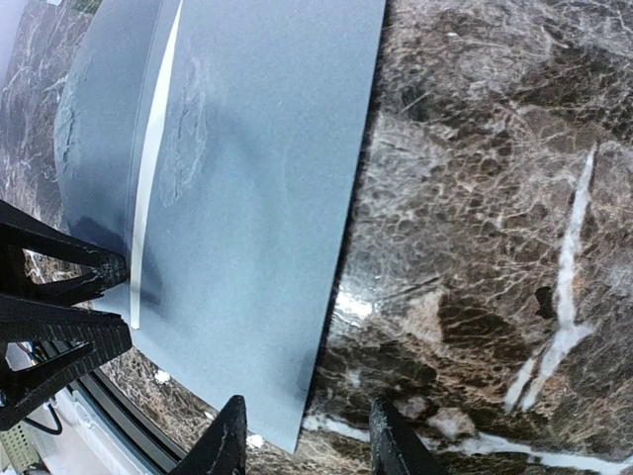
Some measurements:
The depth of point <314, 254> is 10.0 cm.
The depth of point <213, 332> is 12.4 cm.
The depth of point <477, 253> is 7.8 cm.
